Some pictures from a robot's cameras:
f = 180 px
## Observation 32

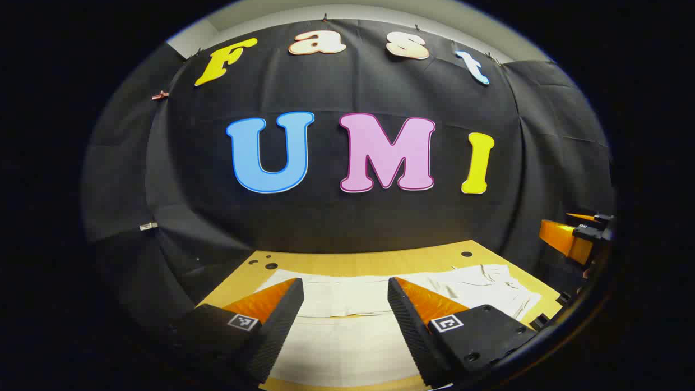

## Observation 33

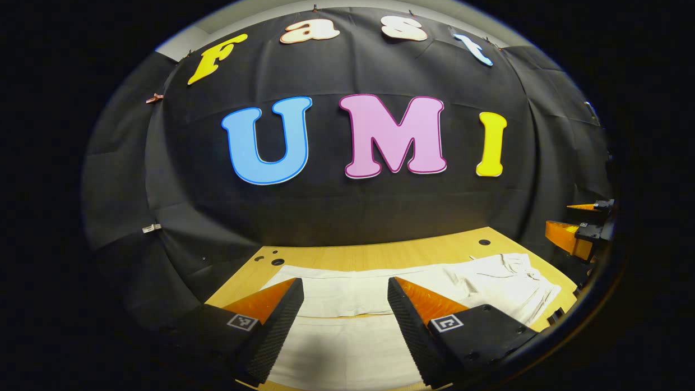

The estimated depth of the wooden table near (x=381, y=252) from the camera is 66.3 cm.
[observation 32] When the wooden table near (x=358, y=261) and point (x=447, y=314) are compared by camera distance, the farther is the wooden table near (x=358, y=261).
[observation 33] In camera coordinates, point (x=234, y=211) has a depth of 64.1 cm.
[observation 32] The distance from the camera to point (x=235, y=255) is 73.7 cm.
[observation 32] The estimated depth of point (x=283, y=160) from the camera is 59.1 cm.
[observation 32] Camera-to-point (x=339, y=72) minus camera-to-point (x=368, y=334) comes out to 21.9 cm.
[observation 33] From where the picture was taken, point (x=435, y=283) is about 42.2 cm away.
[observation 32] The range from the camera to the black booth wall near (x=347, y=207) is 66.8 cm.
